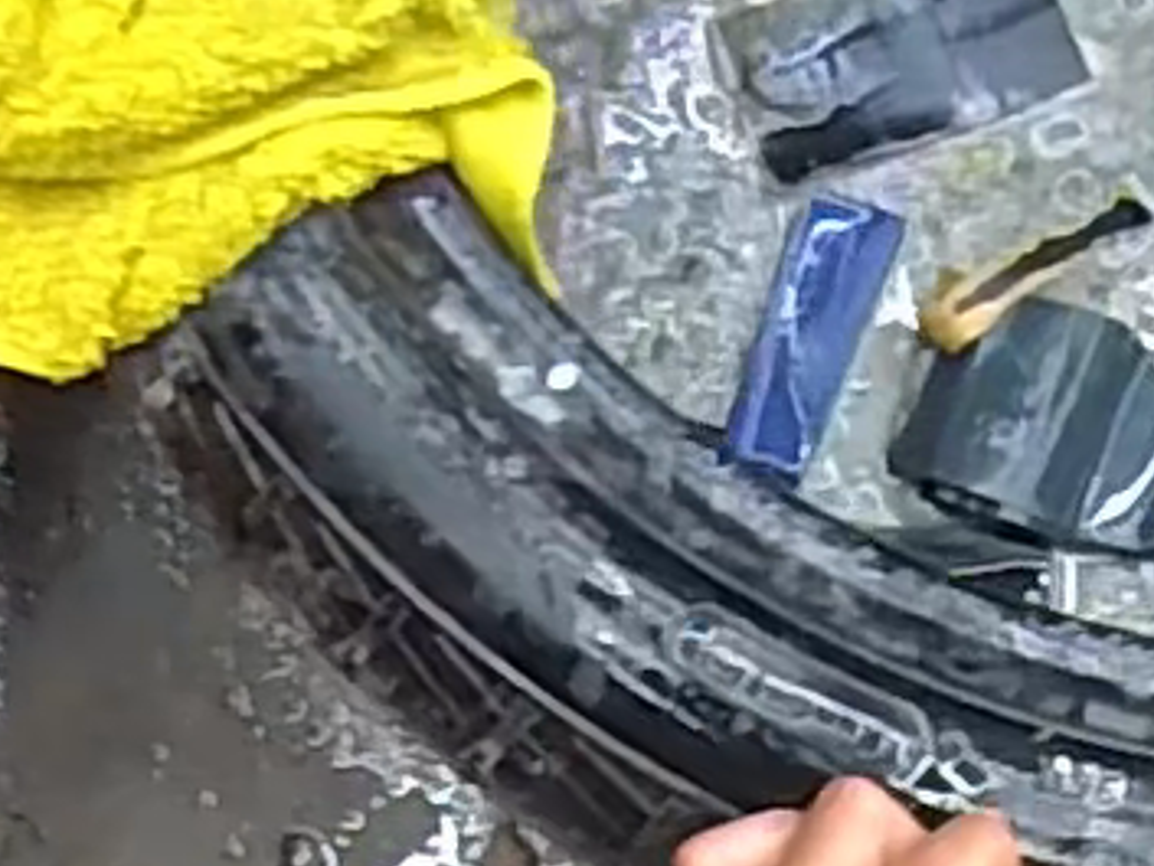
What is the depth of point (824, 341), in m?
0.640
